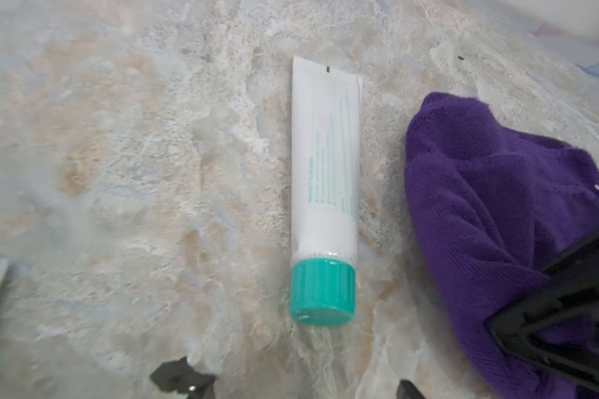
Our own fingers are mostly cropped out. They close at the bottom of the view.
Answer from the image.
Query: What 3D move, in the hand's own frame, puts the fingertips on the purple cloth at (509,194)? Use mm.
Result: Right 97 mm, up 33 mm, forward 72 mm
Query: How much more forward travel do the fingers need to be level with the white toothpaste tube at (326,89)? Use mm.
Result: 127 mm
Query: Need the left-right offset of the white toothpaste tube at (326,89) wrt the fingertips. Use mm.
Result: Right 10 mm
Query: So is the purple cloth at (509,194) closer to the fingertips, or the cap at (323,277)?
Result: The cap
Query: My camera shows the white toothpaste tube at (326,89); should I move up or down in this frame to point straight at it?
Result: Up
